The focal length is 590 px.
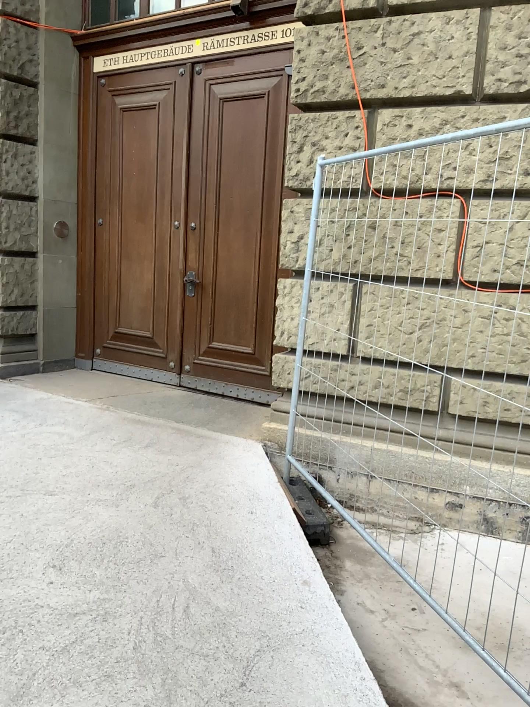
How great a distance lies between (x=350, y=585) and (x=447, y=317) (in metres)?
1.56

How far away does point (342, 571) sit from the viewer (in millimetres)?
2977

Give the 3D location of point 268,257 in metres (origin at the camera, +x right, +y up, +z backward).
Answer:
(0.01, 0.76, -4.76)

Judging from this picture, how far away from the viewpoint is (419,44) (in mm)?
3320

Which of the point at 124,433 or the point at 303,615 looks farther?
the point at 124,433

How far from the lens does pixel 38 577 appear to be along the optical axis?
2.38 m

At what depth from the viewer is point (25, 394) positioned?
4809 millimetres

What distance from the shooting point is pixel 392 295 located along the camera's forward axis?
353 centimetres

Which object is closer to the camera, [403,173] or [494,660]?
[494,660]

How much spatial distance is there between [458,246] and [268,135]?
87.8 inches

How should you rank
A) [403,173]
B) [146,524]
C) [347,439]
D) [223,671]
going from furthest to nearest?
[347,439], [403,173], [146,524], [223,671]

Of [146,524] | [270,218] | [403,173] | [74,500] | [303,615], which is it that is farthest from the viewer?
[270,218]

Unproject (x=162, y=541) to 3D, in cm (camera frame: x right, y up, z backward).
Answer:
(-47, -87, -269)

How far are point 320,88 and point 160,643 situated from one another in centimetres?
312

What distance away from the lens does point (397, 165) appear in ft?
11.1

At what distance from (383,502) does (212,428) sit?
130cm

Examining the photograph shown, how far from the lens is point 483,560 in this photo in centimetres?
314

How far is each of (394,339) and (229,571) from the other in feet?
5.69

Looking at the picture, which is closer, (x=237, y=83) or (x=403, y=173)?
(x=403, y=173)

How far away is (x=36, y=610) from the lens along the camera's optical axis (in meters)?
2.18

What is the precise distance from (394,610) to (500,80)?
110 inches

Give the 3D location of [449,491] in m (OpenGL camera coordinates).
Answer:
(1.09, -0.83, -3.51)

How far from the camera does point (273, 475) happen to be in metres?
3.50
